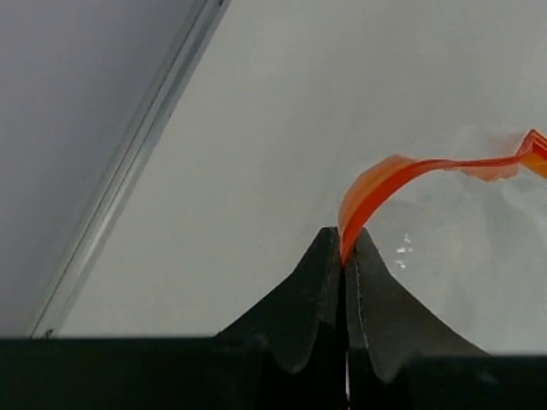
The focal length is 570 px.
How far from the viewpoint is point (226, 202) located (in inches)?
18.19

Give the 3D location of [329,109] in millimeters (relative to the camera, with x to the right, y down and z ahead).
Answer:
(44, -75, 440)

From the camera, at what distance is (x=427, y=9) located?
1.384 ft

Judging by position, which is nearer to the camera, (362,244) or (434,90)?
(362,244)

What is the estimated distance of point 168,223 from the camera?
482 mm

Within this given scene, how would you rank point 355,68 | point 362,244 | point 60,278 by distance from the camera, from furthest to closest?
point 60,278, point 355,68, point 362,244

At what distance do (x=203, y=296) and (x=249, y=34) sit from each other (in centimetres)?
22.4

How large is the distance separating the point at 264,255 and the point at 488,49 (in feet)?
0.746

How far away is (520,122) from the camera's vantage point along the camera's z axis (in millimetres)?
374

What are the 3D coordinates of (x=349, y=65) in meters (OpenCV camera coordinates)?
(0.060, -0.110, 0.440)

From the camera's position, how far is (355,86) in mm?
435

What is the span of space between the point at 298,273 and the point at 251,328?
0.028m

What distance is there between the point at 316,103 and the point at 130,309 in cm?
22.4

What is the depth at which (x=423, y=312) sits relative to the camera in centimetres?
9.0

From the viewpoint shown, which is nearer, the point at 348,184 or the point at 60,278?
the point at 348,184

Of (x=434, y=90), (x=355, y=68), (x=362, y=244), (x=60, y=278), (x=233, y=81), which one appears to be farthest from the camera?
(x=60, y=278)

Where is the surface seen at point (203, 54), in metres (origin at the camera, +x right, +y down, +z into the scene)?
(-0.062, -0.134, 0.506)

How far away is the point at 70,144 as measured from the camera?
52.7 cm

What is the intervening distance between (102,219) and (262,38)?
21.2cm

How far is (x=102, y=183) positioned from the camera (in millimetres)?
533

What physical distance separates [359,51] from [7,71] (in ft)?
0.895

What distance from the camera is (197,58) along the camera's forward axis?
50.8 cm

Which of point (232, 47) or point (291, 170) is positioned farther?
point (232, 47)
